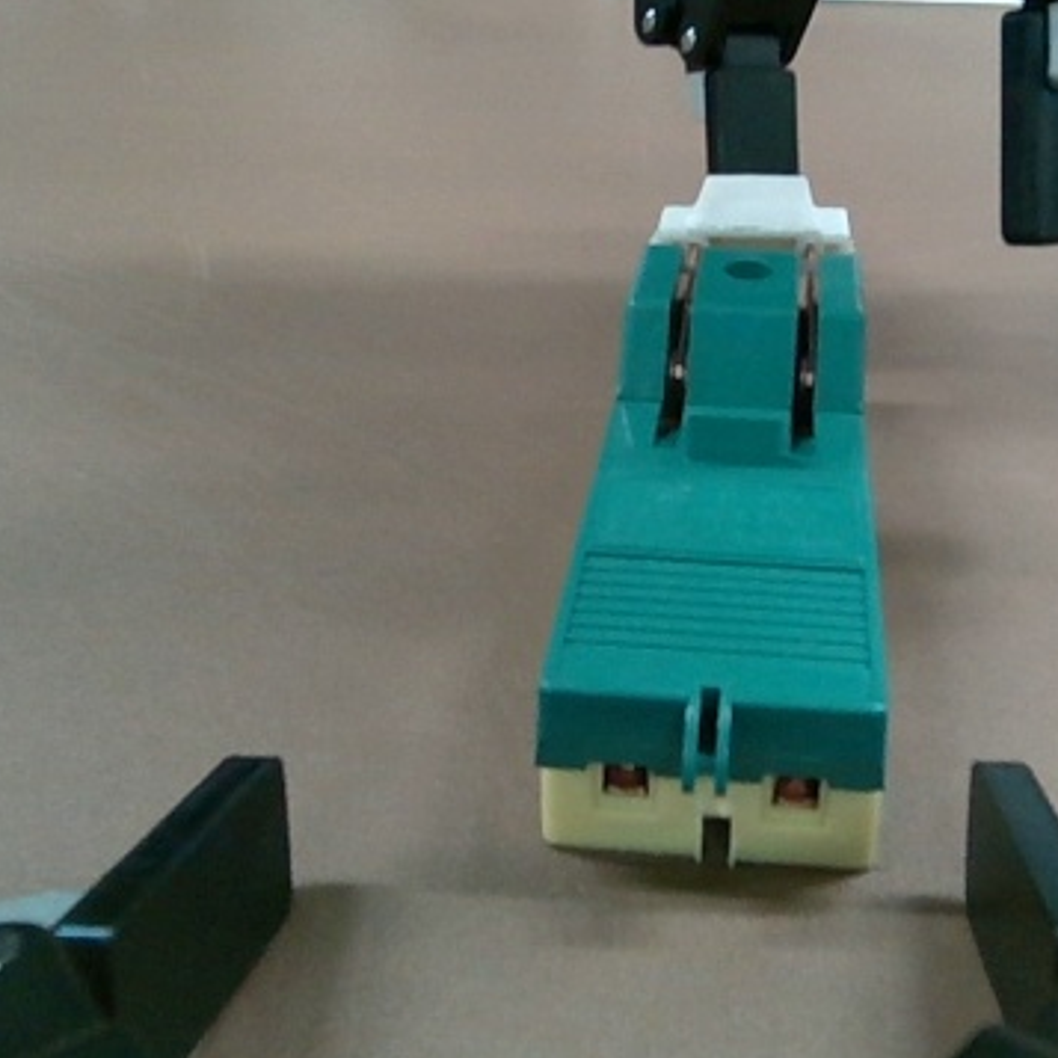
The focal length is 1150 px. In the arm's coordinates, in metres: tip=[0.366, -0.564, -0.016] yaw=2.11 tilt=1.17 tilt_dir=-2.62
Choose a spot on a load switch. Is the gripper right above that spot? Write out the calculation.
Load switch: at (721, 558)
Where the gripper would land: (630, 823)
Gap right in the picture ≈ 0.013 m
Gap up in the picture ≈ 0.018 m
Picture right, in the arm's axes = (cos(yaw), sin(yaw)) = (cos(2.11), sin(2.11)) = (-0.513, 0.858)
Picture up, in the arm's axes = (-sin(yaw), cos(yaw)) = (-0.858, -0.513)
Move = gap right × picture right + gap up × picture up = 0.013 × (-0.513, 0.858) + 0.018 × (-0.858, -0.513) = (-0.022, 0.002) m
Goal = tip + move = (0.366, -0.564) + (-0.022, 0.002) = (0.344, -0.562) m
Length of the move = √((-0.022)² + 0.002²) = 0.022 m
Lined up (within 0.02 m)? 0.022 ≥ 0.02, so no
